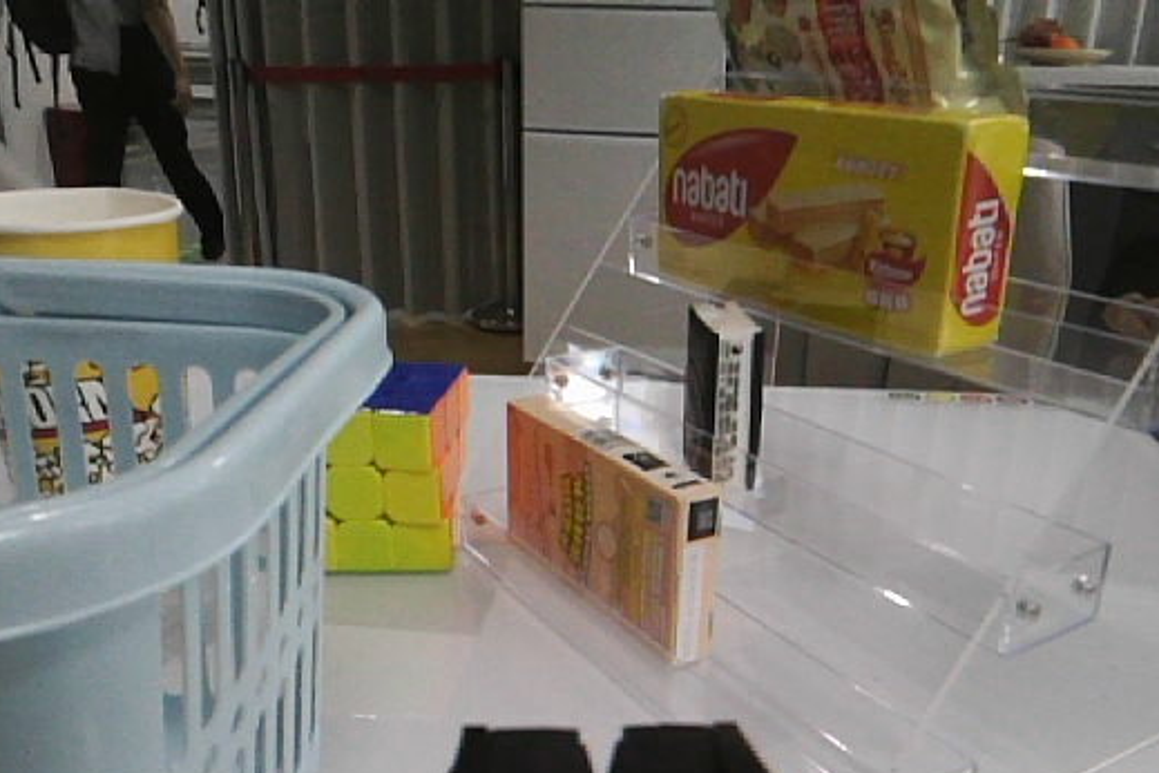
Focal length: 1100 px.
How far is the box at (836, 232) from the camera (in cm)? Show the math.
True size ≈ 9.2 cm
Endpoints: (829, 327), (846, 104)
Size in the image = √((846 - 829)² + (327 - 104)²) = 224 px
Distance = focal length × true size / size in the image = 1100 × 9.2 / 224 = 45.2 cm
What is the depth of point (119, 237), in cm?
53.1
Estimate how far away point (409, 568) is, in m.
0.579
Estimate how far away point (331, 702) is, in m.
0.472
